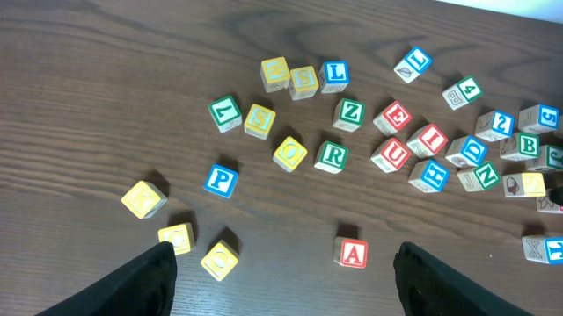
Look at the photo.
| jaw tips to the yellow block at column 177, row 233 forward along the gripper's axis | 6.6 inches |
| fingertips → the yellow-framed block at column 290, row 154 | 9.6 inches |
| TCP lateral offset to the yellow block at column 177, row 233 | left: 4.5 inches |
